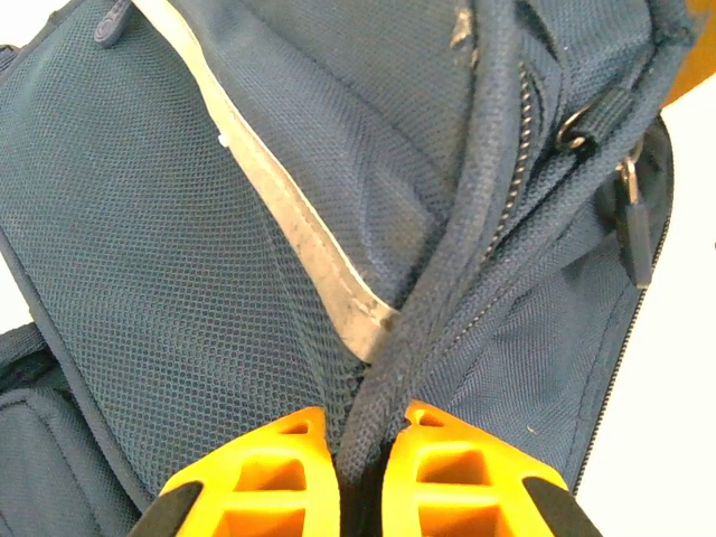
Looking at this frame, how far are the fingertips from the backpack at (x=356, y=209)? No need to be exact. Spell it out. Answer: five centimetres
